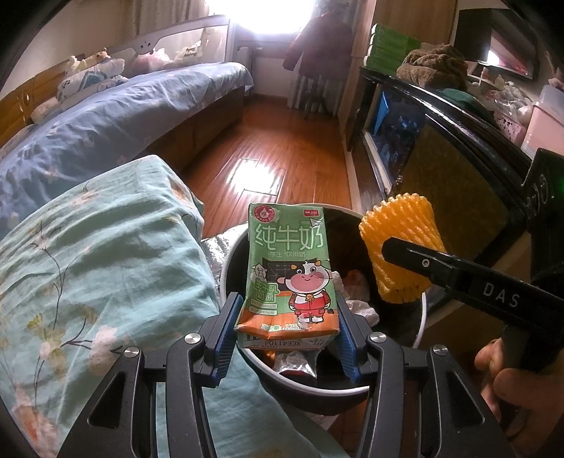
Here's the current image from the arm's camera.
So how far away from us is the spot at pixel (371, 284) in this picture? 10.2 inches
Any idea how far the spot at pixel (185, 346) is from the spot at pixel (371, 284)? 9.5 inches
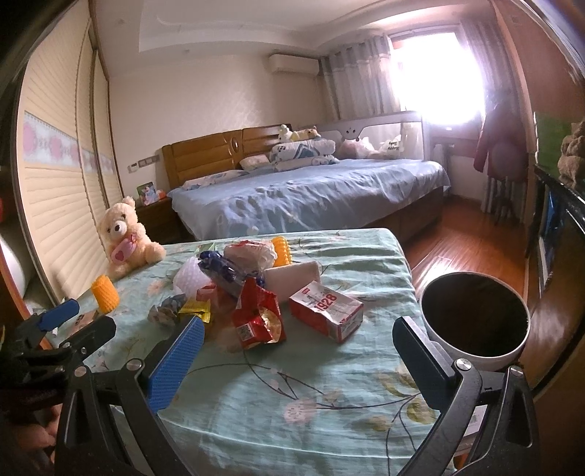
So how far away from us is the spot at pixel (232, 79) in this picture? 86.6 inches
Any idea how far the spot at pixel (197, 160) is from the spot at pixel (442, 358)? 105.9 inches
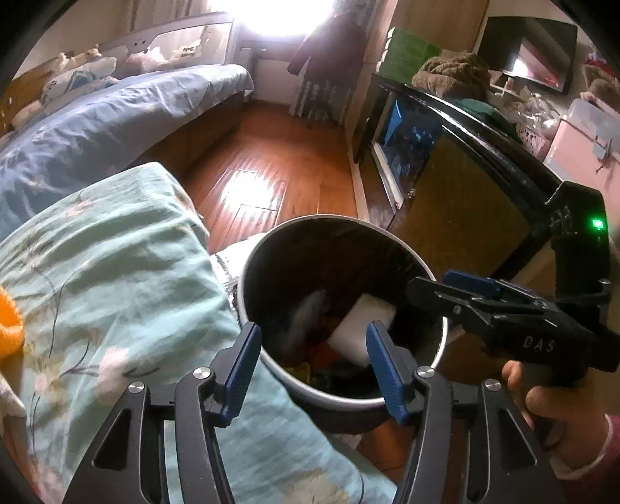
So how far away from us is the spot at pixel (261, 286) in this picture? 8.8 inches
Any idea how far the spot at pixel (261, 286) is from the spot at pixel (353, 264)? 4.8 inches
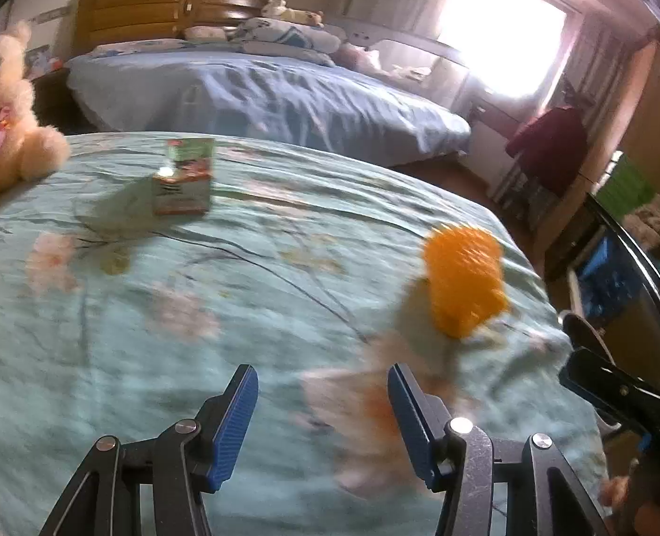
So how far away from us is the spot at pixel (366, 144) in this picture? 27.8 inches
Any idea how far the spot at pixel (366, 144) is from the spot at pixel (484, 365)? 25.2 inches
